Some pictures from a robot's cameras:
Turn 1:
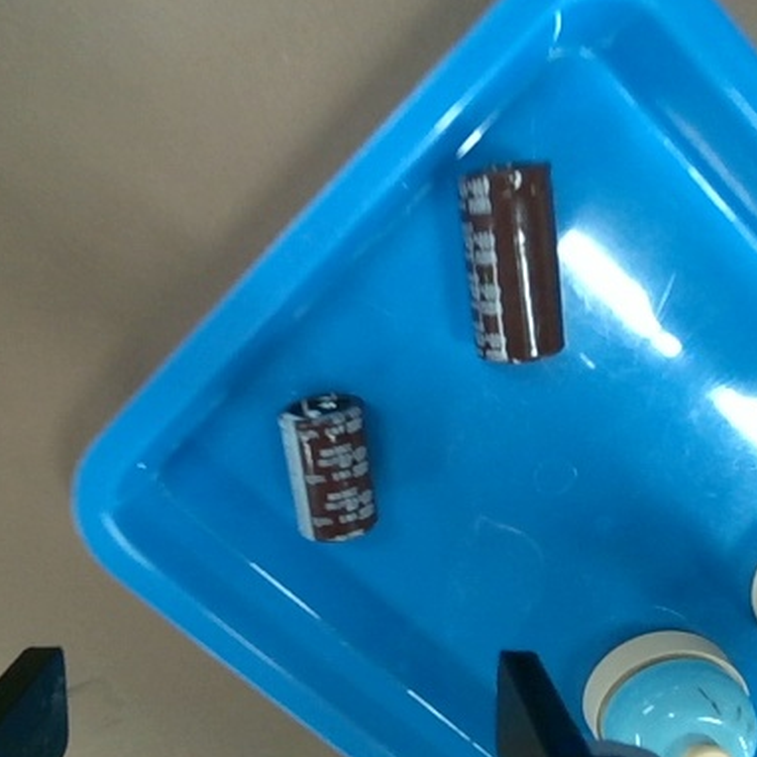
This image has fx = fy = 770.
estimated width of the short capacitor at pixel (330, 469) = 0.03m
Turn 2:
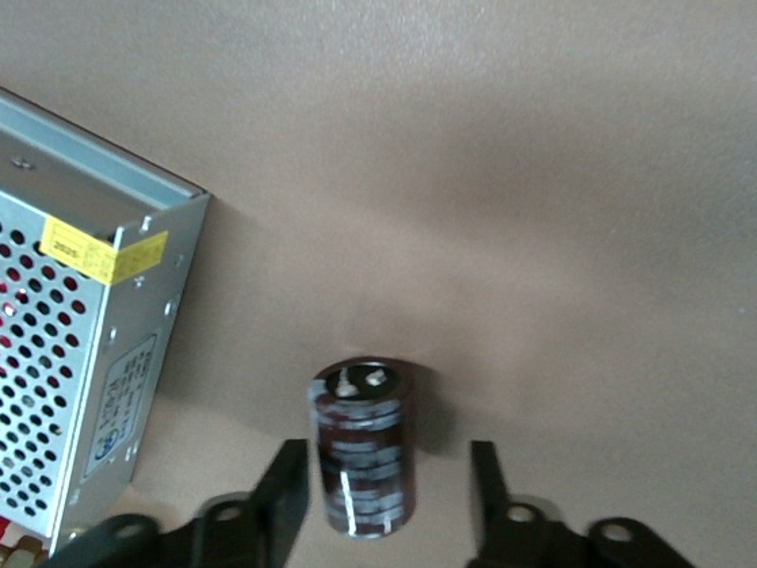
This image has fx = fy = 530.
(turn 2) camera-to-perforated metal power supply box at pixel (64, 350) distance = 0.14m
